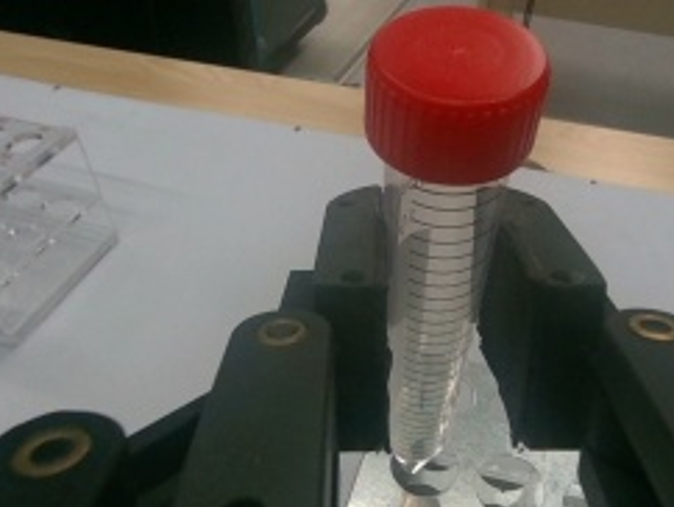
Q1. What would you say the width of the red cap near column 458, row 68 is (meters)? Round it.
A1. 0.02 m

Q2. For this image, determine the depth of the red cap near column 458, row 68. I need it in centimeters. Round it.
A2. 6 cm

